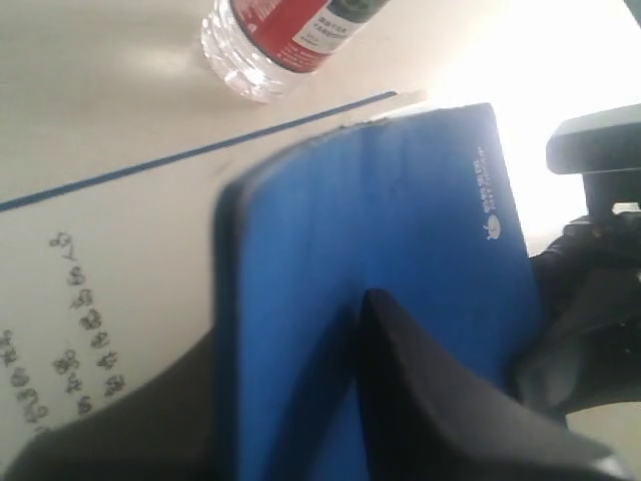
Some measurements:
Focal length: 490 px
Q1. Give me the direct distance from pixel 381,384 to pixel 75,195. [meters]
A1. roughly 0.17 meters

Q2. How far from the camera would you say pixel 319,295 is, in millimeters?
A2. roughly 109 millimeters

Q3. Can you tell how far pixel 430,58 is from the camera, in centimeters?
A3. roughly 48 centimeters

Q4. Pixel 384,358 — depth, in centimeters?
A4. roughly 9 centimeters

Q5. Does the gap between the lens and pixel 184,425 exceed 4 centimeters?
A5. yes

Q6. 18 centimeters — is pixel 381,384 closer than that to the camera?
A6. yes

